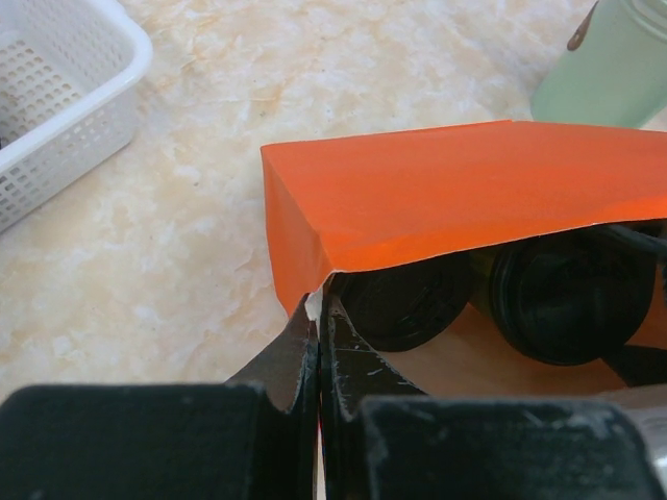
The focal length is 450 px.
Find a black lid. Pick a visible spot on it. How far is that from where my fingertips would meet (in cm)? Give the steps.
Where the fingertips would meet: at (321, 308), depth: about 14.9 cm
Black lid: at (572, 281), depth: about 23.7 cm
Forward = object depth - fingertip depth = 23.7 - 14.9 = 8.8 cm
Right of the fingertips: about 13.3 cm
Down from the fingertips: about -0.3 cm
Total distance = sqrt(forward^2 + right^2 + down^2) = sqrt(8.8^2 + 13.3^2 + (-0.3)^2) = 16.0 cm
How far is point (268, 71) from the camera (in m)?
0.472
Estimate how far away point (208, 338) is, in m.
0.357
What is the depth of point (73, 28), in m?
0.391
